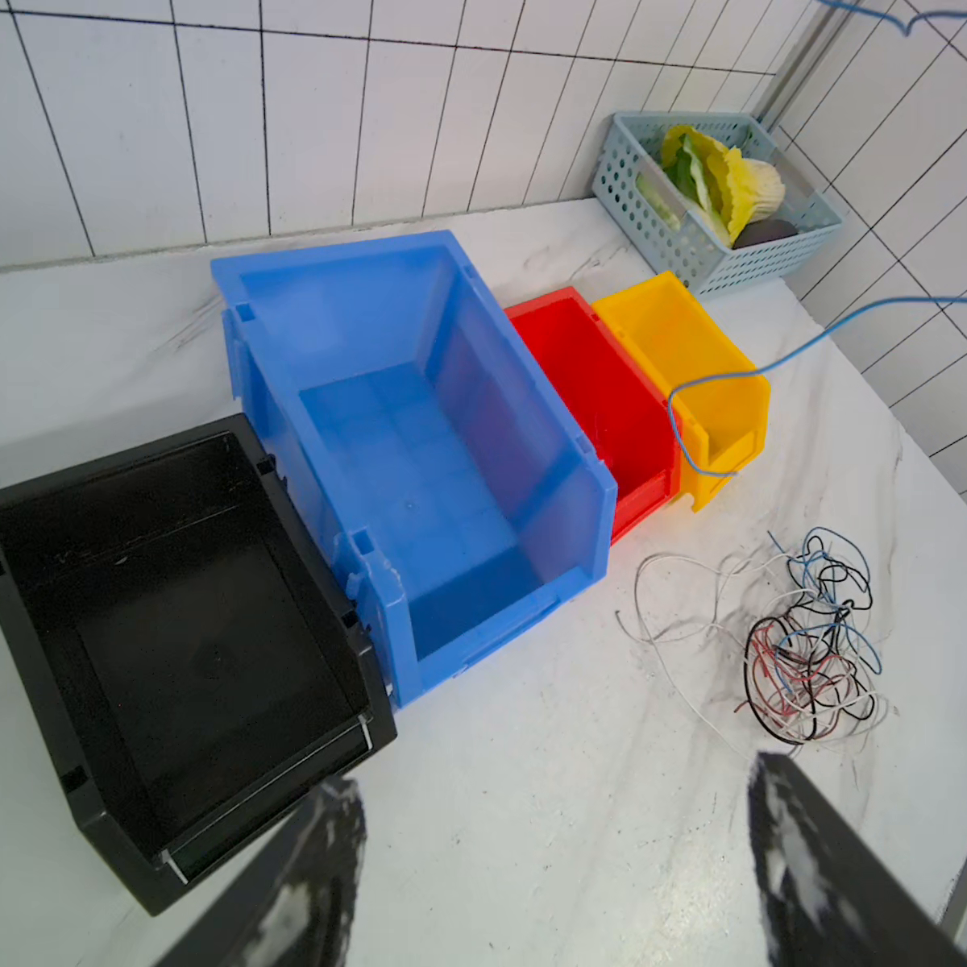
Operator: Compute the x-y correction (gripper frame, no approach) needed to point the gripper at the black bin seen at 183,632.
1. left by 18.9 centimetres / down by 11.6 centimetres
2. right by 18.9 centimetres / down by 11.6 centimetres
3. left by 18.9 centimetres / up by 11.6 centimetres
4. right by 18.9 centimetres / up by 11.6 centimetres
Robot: 1. left by 18.9 centimetres / down by 11.6 centimetres
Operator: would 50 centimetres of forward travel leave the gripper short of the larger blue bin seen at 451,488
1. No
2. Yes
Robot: 1. No
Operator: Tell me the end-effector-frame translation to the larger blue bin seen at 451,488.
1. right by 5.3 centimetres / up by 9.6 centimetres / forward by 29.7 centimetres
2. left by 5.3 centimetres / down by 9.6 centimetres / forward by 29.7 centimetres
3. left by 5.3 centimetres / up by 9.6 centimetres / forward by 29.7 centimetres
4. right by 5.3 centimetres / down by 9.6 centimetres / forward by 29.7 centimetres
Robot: 2. left by 5.3 centimetres / down by 9.6 centimetres / forward by 29.7 centimetres
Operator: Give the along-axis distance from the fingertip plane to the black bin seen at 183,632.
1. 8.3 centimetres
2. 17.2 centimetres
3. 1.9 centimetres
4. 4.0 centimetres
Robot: 2. 17.2 centimetres
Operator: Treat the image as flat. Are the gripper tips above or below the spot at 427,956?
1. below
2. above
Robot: 2. above
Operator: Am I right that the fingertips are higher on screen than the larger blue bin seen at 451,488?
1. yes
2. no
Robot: 2. no
